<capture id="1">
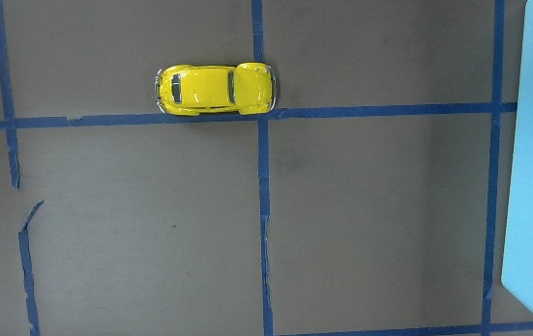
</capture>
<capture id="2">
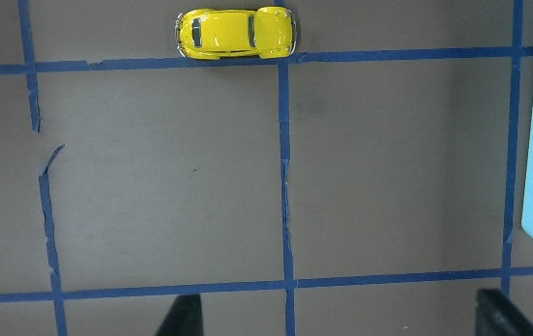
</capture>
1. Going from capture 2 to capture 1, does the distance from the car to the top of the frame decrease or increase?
increase
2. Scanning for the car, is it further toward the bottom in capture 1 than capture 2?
yes
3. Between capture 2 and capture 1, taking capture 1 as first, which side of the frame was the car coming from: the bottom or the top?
the bottom
